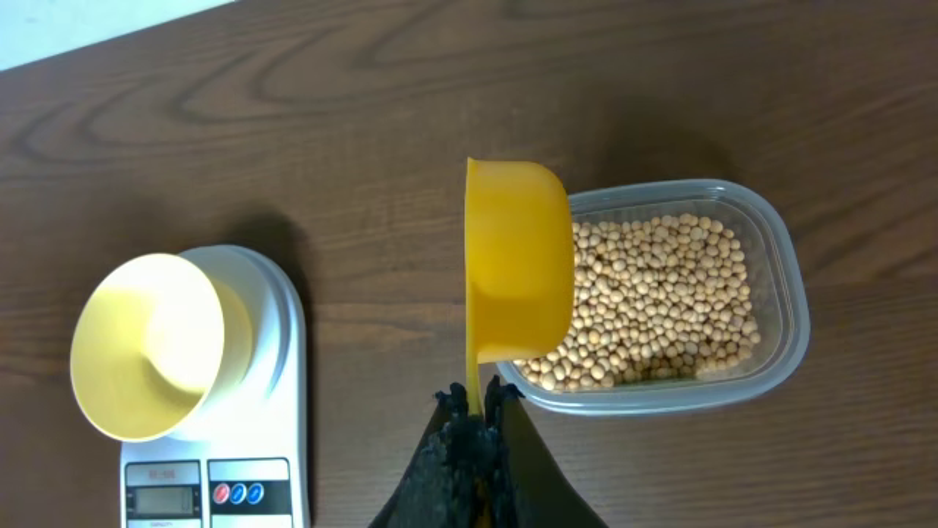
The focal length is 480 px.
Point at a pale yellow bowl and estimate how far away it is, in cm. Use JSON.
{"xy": [148, 342], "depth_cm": 34.9}
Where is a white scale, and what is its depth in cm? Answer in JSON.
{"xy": [216, 475], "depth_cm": 34.0}
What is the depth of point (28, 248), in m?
0.46
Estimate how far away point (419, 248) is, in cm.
36.4
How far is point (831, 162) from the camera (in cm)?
31.0
